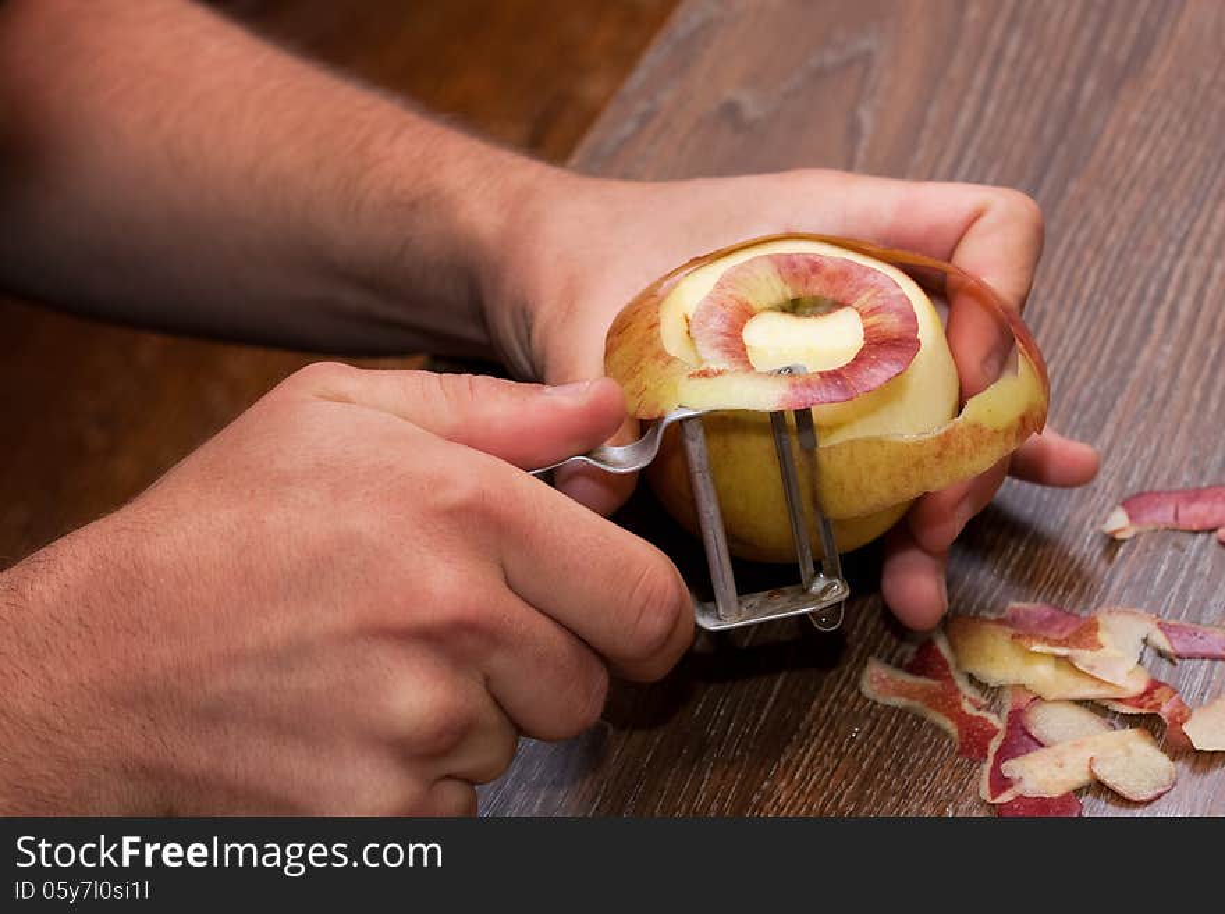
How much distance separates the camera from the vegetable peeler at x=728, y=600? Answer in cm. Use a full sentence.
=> The distance from the camera to the vegetable peeler at x=728, y=600 is 48.6 centimeters.
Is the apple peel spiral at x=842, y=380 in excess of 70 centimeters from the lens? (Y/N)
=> N
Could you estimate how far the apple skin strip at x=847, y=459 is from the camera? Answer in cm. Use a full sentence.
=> The depth at the apple skin strip at x=847, y=459 is 49.8 centimeters.
